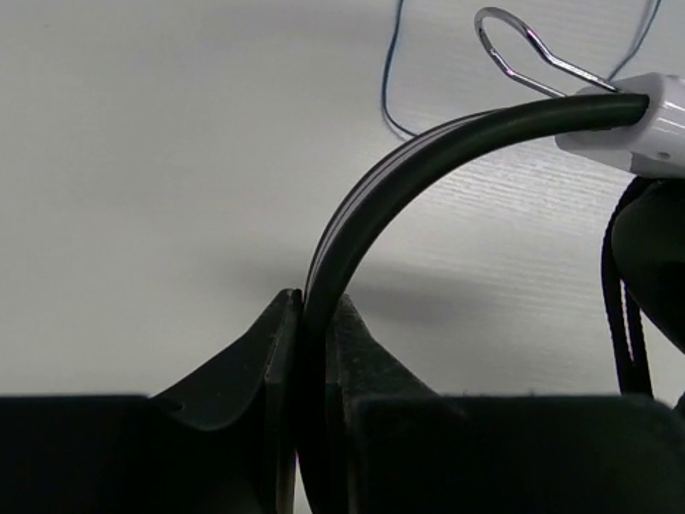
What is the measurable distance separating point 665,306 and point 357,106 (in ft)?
0.682

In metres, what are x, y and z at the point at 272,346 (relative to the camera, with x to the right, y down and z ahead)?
(-0.013, 0.016, 0.103)

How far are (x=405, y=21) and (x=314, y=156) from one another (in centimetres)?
9.6

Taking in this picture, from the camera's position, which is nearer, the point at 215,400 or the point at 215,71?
the point at 215,400

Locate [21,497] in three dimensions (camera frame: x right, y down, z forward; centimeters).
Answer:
(-1.8, 1.3, 3.1)

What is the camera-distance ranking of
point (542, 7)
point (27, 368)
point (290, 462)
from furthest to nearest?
1. point (542, 7)
2. point (27, 368)
3. point (290, 462)

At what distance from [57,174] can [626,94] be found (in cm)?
28.8

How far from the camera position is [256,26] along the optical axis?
1.029 feet

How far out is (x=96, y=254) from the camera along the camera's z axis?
0.994ft

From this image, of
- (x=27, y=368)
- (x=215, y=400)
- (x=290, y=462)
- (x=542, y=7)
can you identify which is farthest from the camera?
(x=542, y=7)

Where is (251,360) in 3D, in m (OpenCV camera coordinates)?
(-0.016, 0.018, 0.097)

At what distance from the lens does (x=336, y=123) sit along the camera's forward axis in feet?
1.031

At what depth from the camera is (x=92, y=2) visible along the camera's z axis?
0.308 m

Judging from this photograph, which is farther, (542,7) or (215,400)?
(542,7)

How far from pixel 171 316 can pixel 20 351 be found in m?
0.084

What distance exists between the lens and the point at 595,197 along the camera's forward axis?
322mm

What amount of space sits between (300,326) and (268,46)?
0.239 meters

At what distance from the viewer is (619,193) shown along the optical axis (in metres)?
0.323

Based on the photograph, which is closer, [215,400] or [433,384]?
[215,400]

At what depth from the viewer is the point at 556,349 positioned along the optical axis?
31.7 centimetres

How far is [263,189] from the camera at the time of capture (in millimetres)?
310

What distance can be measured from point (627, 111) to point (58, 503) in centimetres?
12.1

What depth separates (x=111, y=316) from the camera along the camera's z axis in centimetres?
30.2
